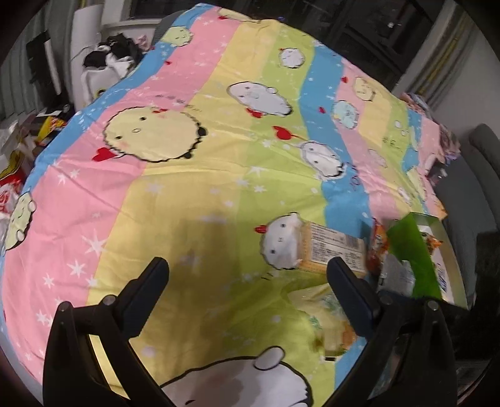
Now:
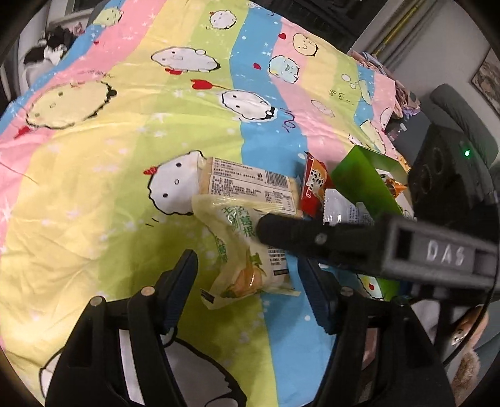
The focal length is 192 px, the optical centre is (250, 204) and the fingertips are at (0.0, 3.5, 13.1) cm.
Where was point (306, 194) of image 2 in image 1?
[372, 256]
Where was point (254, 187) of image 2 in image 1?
[339, 249]
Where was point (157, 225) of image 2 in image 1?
[271, 279]
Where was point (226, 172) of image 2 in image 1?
[320, 236]
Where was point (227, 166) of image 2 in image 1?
[320, 231]
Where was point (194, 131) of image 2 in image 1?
[287, 189]
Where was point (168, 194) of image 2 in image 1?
[275, 251]
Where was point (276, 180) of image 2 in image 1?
[352, 242]
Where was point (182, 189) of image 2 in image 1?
[285, 247]
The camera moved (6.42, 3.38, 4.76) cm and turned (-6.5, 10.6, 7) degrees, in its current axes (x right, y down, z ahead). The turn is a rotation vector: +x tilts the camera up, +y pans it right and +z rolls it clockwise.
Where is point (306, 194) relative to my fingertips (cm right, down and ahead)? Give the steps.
In image 1: (372, 256)
Lens distortion: too large to triangulate
Depth by eye ≈ 18.1 cm
Right of the camera = (x - centre x) * depth / focal length = (306 - 250) * 18.1 / 192 = 5.3 cm
Down from the camera = (y - centre y) * depth / focal length = (194 - 204) * 18.1 / 192 = -0.9 cm
From the fingertips = (right, down, depth) - fingertips = (5.3, -0.9, 18.1) - (0.0, 3.5, 13.1) = (5.3, -4.4, 5.0) cm
Between the fingers? no
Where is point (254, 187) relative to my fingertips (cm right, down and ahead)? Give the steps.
In image 1: (339, 249)
Lens distortion: too large to triangulate
Depth by eye ≈ 17.4 cm
Right of the camera = (x - centre x) * depth / focal length = (254 - 250) * 17.4 / 192 = 0.4 cm
Down from the camera = (y - centre y) * depth / focal length = (187 - 204) * 17.4 / 192 = -1.5 cm
From the fingertips = (right, down, depth) - fingertips = (0.4, -1.5, 17.4) - (0.0, 3.5, 13.1) = (0.4, -5.0, 4.3) cm
Between the fingers? no
